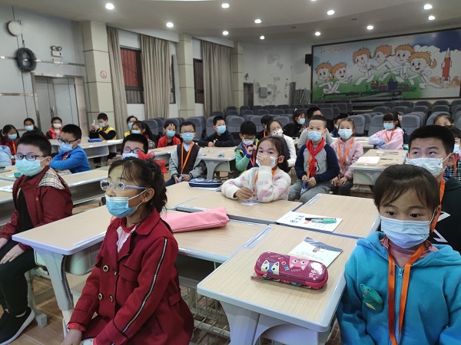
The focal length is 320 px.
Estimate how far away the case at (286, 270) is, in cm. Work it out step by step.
Endpoints: (255, 263), (328, 277)
True size ≈ 23.7 cm
Apparent size = sqrt((328 - 255)^2 + (277 - 263)^2) = 74 px
Distance = focal length * true size / apparent size = 320 * 23.7 / 74 = 102.5 cm
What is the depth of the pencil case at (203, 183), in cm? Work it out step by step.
Endpoints: (188, 182), (222, 184)
True size ≈ 23.4 cm
Apparent size = sqrt((222 - 188)^2 + (184 - 182)^2) = 34 px
Distance = focal length * true size / apparent size = 320 * 23.4 / 34 = 220.2 cm
